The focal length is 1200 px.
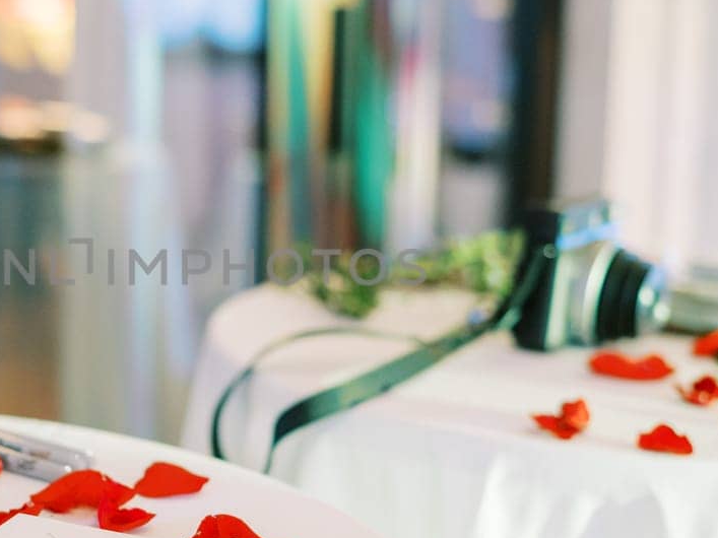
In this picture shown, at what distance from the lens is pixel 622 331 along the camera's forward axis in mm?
1460

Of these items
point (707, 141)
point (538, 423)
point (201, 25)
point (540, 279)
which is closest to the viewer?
point (538, 423)

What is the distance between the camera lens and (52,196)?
11.8ft

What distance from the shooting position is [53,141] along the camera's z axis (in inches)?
148

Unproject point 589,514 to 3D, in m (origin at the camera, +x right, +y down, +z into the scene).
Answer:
(0.19, 0.21, 1.05)

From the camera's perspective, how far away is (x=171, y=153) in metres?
4.15

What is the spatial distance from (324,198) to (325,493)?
2263 mm

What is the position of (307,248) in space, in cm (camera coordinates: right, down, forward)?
(-7, -3, 165)

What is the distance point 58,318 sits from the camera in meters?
3.68

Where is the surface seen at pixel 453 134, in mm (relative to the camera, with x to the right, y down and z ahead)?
(276, -402, 3660)

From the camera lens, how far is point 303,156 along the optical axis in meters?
3.34

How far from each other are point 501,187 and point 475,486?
2.42 meters

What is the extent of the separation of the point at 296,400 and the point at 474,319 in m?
0.32

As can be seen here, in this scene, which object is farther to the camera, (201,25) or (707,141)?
(201,25)

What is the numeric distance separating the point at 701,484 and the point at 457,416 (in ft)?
0.73

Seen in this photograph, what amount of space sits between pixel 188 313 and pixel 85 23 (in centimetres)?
146

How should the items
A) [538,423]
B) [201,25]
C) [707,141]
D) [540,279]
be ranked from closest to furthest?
[538,423] < [540,279] < [707,141] < [201,25]

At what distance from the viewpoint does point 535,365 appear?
1.37m

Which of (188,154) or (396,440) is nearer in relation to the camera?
(396,440)

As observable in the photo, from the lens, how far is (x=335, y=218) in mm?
3424

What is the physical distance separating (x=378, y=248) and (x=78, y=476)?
2.68 metres

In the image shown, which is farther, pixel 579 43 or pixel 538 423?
pixel 579 43

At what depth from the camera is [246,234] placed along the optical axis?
362cm
